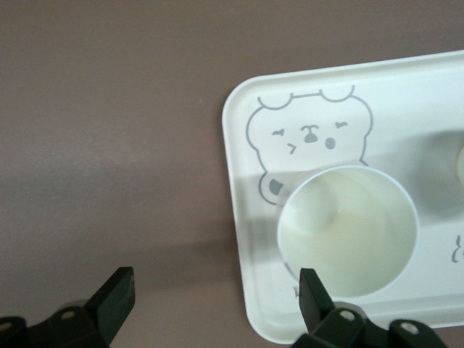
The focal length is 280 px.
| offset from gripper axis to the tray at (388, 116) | right: 13.7 cm and up: 10.6 cm |
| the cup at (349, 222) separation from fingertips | 13.2 cm |
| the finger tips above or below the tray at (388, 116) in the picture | below |
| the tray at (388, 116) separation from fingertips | 18.8 cm |
